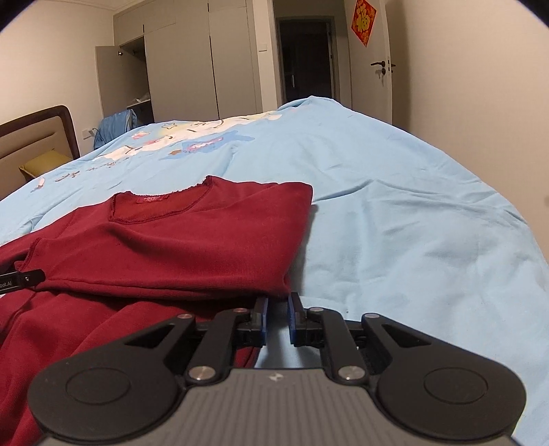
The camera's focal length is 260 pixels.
the point at column 437, row 184 observed depth (metres) = 0.29
the point at column 449, row 112 z-depth (metres) = 1.38
farther item, the point at column 385, row 116 vs the point at column 391, row 192 = point at column 385, row 116
range to the point at column 183, row 83 (metres) = 2.50
the point at column 276, row 282 vs the point at column 272, row 84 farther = point at column 272, row 84
